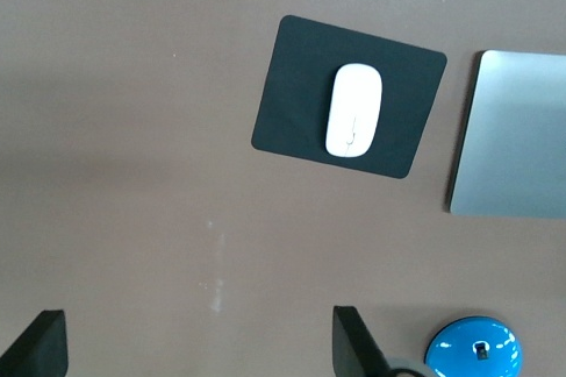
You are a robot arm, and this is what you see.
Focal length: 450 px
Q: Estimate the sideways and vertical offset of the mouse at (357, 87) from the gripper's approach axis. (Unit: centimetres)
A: Move 15.7 cm right and 9.8 cm up.
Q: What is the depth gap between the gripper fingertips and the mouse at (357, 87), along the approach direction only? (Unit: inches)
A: It's 14.5 in.
